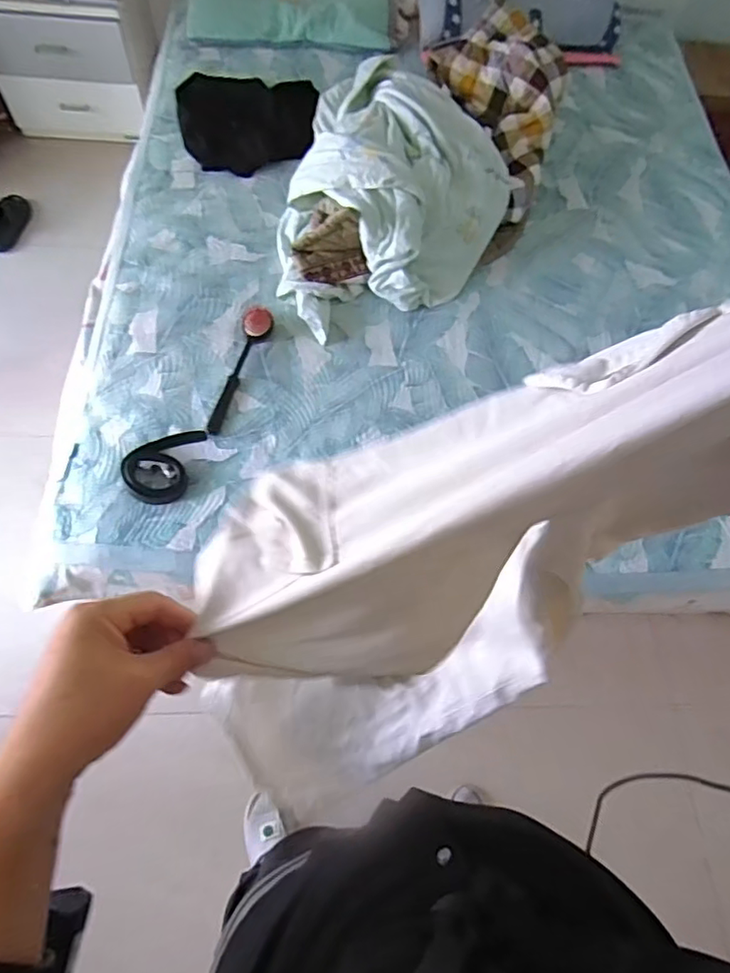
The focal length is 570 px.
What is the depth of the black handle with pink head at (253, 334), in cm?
130.6
